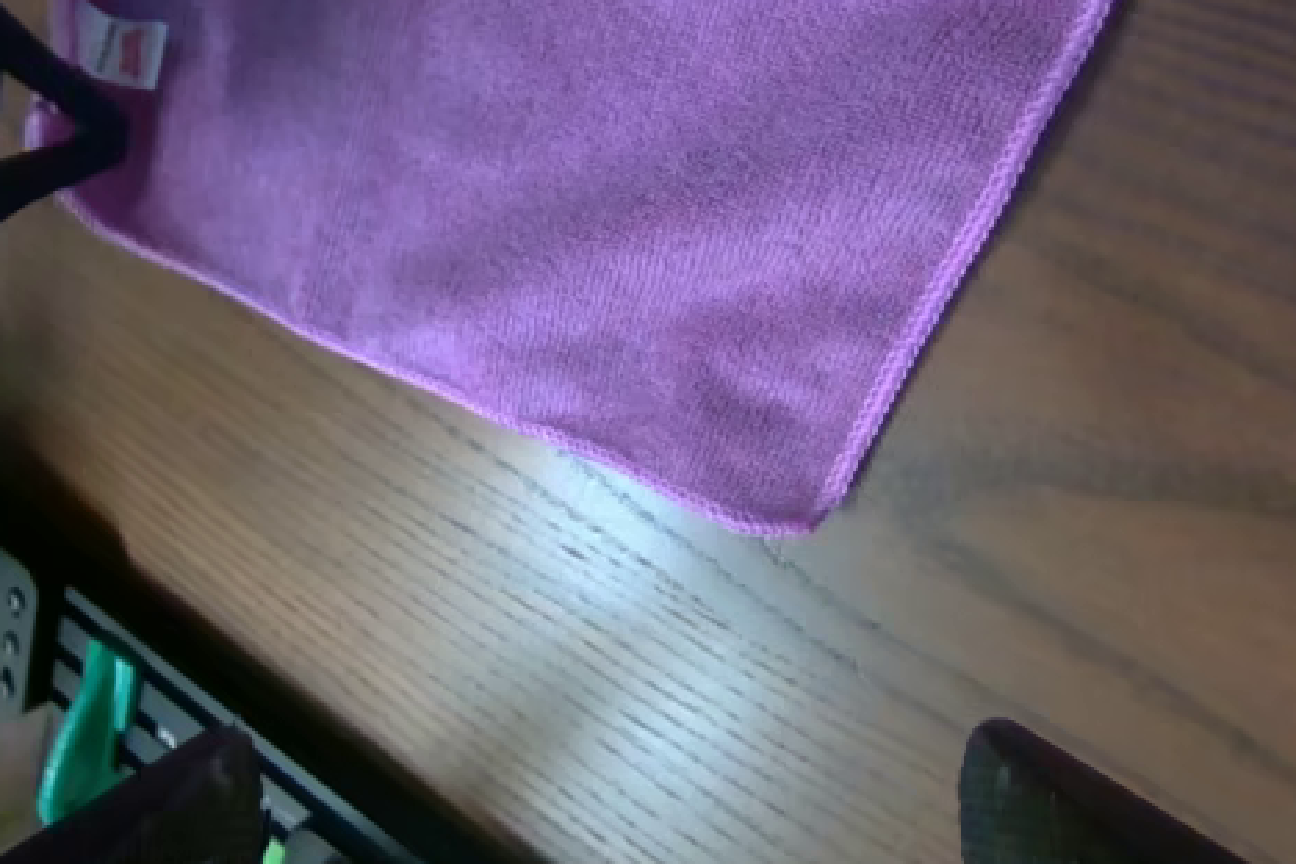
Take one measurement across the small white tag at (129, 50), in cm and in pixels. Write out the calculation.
Physical span ≈ 2.7 cm
Edge pixels: (76, 34), (161, 60)
Apparent span = sqrt((161 - 76)^2 + (60 - 34)^2) = 89 px
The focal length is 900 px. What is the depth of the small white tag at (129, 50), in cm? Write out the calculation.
Depth = focal length * physical span / apparent span = 900 * 2.7 / 89 = 27.3 cm
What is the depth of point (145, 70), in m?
0.273
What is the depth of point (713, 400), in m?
0.216
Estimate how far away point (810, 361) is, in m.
0.205
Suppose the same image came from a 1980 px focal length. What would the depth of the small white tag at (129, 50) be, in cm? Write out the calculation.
Depth = focal length * physical span / apparent span = 1980 * 2.7 / 89 = 60.1 cm
